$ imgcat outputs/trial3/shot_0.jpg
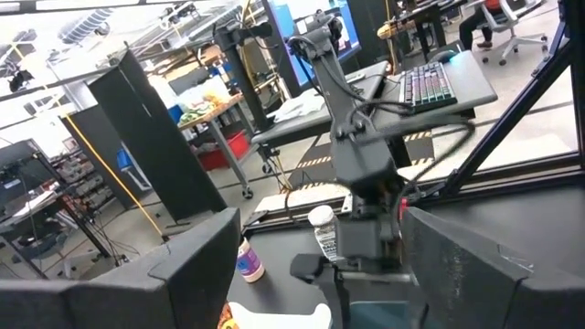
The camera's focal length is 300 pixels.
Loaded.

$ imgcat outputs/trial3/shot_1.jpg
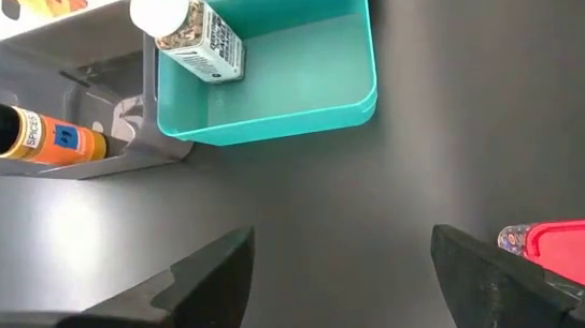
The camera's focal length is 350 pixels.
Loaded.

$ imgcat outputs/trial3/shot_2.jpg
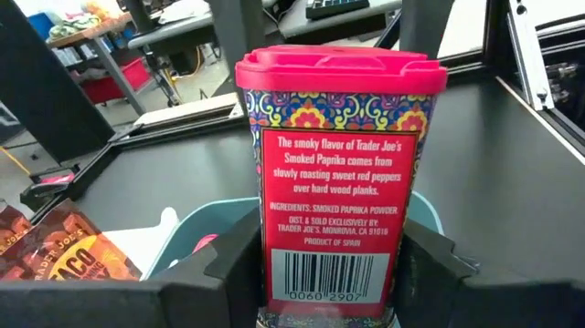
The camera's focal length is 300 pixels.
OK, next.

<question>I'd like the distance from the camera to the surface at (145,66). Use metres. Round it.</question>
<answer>3.0</answer>
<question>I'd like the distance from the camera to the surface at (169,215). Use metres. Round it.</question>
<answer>0.3</answer>
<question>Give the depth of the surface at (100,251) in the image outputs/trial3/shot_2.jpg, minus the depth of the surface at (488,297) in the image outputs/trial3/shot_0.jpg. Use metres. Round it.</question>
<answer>0.2</answer>
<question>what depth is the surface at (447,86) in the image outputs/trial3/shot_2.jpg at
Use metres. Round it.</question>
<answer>0.5</answer>
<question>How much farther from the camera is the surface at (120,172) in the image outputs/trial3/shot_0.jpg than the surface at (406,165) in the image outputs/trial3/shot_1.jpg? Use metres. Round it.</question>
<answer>3.9</answer>
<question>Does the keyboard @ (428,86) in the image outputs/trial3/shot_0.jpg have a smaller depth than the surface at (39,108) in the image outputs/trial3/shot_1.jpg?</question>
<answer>no</answer>
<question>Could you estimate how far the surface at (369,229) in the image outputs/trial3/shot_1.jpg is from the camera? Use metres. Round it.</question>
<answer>0.3</answer>
